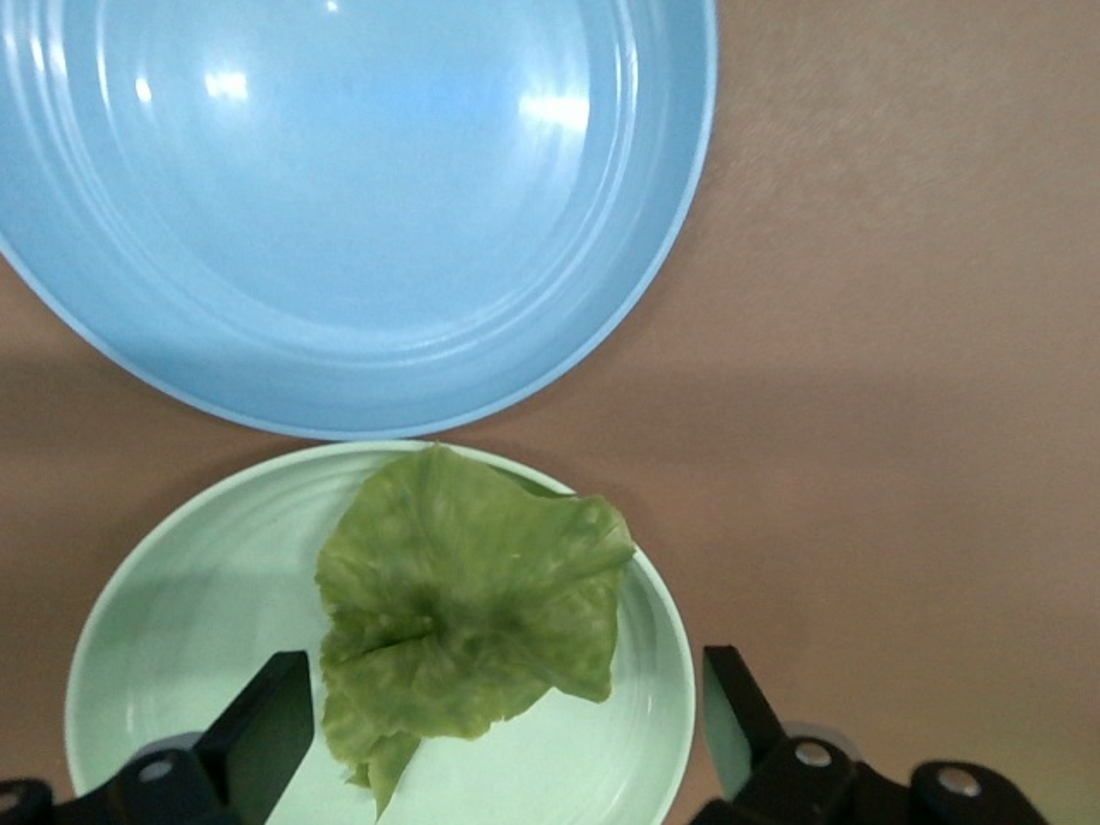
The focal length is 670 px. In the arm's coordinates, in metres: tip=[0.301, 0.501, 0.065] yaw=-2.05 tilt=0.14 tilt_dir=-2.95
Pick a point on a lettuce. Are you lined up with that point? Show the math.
Lettuce: at (466, 604)
Where the gripper would land: (508, 625)
Offset right in the picture ≈ -0.012 m
Offset up in the picture ≈ 0.005 m
Picture right, in the arm's axes = (cos(yaw), sin(yaw)) = (cos(-2.05), sin(-2.05)) = (-0.461, -0.887)
Picture up, in the arm's axes = (-sin(yaw), cos(yaw)) = (0.887, -0.461)
Move = offset right × picture right + offset up × picture up = -0.012 × (-0.461, -0.887) + 0.005 × (0.887, -0.461) = (0.010, 0.008) m
Target = tip + move = (0.301, 0.501) + (0.010, 0.008) = (0.311, 0.509) m
Distance to move = √(0.010² + 0.008²) = 0.013 m
Lined up (within 0.02 m)? 0.013 < 0.02, so yes
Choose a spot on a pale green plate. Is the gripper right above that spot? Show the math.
Pale green plate: at (172, 568)
Where the gripper would land: (508, 625)
Offset right in the picture ≈ -0.103 m
Offset up in the picture ≈ 0.004 m
Picture right, in the arm's axes = (cos(yaw), sin(yaw)) = (cos(-2.05), sin(-2.05)) = (-0.461, -0.887)
Picture up, in the arm's axes = (-sin(yaw), cos(yaw)) = (0.887, -0.461)
Move = offset right × picture right + offset up × picture up = -0.103 × (-0.461, -0.887) + 0.004 × (0.887, -0.461) = (0.051, 0.090) m
Target = tip + move = (0.301, 0.501) + (0.051, 0.090) = (0.352, 0.591) m
Distance to move = √(0.051² + 0.090²) = 0.103 m
Lined up (within 0.02 m)? 0.103 ≥ 0.02, so no
